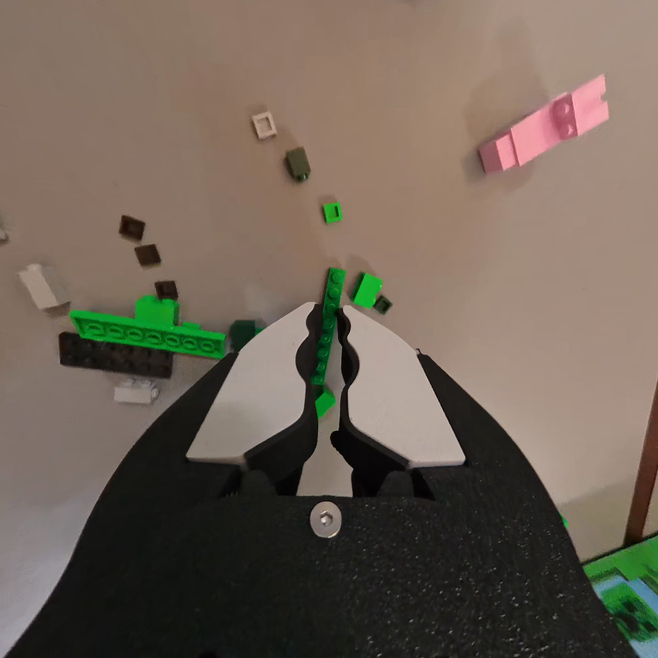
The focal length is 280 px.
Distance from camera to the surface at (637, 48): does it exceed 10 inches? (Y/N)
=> N
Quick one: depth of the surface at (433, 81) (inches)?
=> 4.7 inches
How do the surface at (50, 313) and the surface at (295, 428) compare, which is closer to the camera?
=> the surface at (295, 428)
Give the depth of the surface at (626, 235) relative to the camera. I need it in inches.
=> 6.3 inches
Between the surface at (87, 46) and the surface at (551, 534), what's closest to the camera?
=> the surface at (551, 534)
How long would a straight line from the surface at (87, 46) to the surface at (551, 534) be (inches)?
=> 7.7 inches
